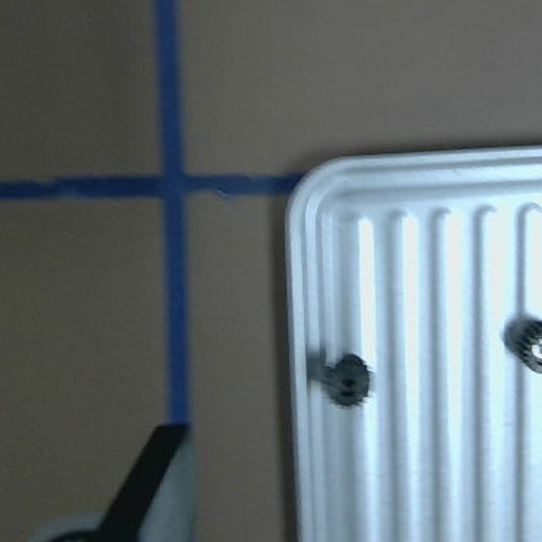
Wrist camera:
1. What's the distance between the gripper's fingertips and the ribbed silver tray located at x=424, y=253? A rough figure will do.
0.16 m
